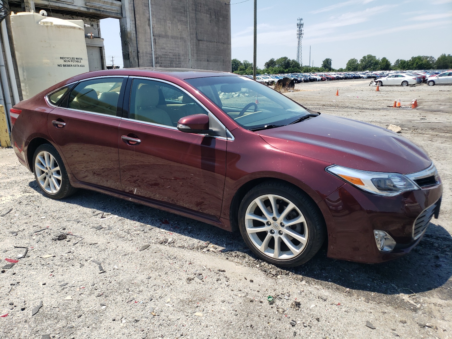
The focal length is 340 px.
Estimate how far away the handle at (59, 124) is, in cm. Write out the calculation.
Edges: (51, 122), (65, 125)
Physical size ~ 14.9 cm
Apparent size = sqrt((65 - 51)**2 + (125 - 122)**2) = 14 px
Depth = focal length * physical size / apparent size = 340 * 14.9 / 14 = 361.9 cm
